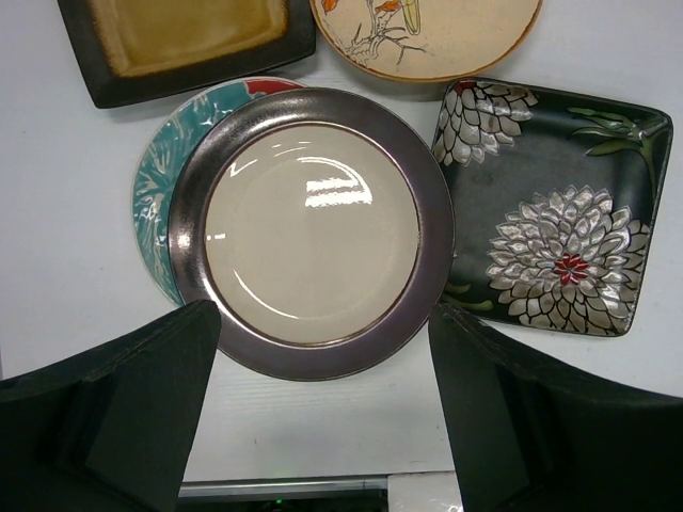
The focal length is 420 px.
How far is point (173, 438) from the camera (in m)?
0.110
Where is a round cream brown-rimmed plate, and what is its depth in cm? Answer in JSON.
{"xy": [310, 229], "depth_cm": 33.9}
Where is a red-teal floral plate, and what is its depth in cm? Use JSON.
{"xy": [160, 176], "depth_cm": 34.4}
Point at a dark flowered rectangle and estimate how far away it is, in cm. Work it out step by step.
Location: (551, 212)
Edge pixels: (519, 322), (562, 91)
Apparent span = sqrt((562 - 519)**2 + (322 - 91)**2) = 235 px
Real span ~ 19.2 cm
Distance = focal length * real span / apparent span = 420 * 19.2 / 235 = 34.3 cm
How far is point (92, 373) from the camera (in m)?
0.080
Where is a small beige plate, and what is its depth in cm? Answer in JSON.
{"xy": [427, 32], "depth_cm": 34.8}
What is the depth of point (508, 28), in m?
0.340
